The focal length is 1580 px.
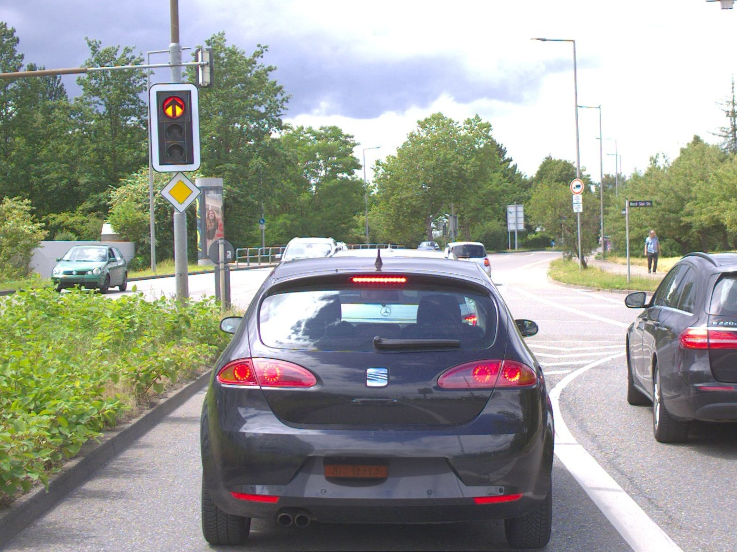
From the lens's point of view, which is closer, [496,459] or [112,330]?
[496,459]

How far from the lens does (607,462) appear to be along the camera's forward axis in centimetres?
1121

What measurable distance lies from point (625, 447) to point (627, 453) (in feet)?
1.52

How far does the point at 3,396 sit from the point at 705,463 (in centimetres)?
488

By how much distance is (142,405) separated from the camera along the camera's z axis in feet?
41.8

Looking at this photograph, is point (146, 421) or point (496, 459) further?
point (146, 421)

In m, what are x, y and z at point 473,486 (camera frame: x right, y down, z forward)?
(0.48, 0.95, 7.15)

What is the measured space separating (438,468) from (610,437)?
5.81 metres

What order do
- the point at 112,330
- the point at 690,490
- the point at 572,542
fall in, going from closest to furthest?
the point at 572,542 → the point at 690,490 → the point at 112,330

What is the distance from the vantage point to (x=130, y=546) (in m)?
7.91

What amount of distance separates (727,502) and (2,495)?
4.34 meters

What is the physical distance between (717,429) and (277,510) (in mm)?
5230

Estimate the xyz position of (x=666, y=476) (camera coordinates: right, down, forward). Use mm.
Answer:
(1990, 1328, 10514)

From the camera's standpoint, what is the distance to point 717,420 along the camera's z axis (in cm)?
1094

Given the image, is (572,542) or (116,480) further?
(116,480)

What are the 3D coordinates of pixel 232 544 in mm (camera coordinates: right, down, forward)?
(-652, 1281, 7585)

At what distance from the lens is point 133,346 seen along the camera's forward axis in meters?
16.4

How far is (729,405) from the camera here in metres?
10.8

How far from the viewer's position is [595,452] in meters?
11.7

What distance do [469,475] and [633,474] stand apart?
373 centimetres

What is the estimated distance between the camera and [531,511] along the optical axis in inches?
283

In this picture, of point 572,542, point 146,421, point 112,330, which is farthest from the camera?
point 112,330

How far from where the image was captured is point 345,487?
720 centimetres
